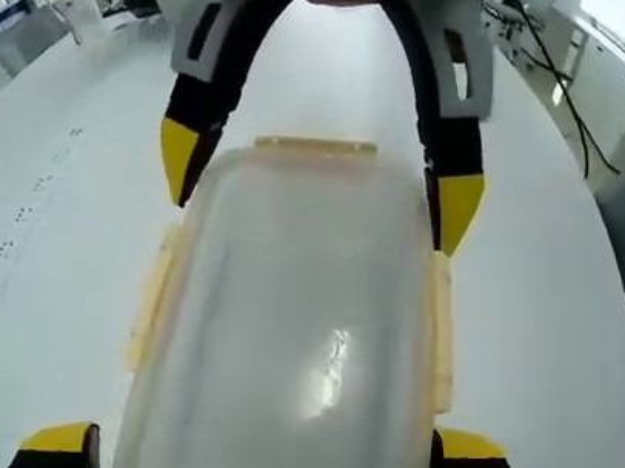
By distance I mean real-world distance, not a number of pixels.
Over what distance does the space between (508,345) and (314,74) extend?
0.325 m

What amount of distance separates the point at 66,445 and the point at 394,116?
0.337 m

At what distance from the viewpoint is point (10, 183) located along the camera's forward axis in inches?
10.76

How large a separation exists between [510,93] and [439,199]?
0.376 m

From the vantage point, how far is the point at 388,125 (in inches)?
11.40

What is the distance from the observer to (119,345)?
0.170m

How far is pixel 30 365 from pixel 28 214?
168 millimetres

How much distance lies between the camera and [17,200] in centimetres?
25.3

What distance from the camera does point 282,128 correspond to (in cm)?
28.4

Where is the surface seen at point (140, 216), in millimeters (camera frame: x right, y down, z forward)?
(-132, -17, 229)

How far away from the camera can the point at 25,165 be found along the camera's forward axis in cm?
29.0

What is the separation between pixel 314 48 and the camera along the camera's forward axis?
0.391 metres

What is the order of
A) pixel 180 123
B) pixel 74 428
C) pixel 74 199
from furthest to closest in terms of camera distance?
pixel 74 199 → pixel 180 123 → pixel 74 428

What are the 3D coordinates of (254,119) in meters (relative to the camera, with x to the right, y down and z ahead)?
(-0.051, -0.110, 0.293)

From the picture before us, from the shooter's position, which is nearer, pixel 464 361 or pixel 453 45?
pixel 453 45

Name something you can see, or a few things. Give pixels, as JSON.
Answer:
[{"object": "clear plastic food container", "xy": [293, 377]}]

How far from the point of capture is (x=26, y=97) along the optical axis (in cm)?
43.4

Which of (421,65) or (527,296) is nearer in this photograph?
(421,65)
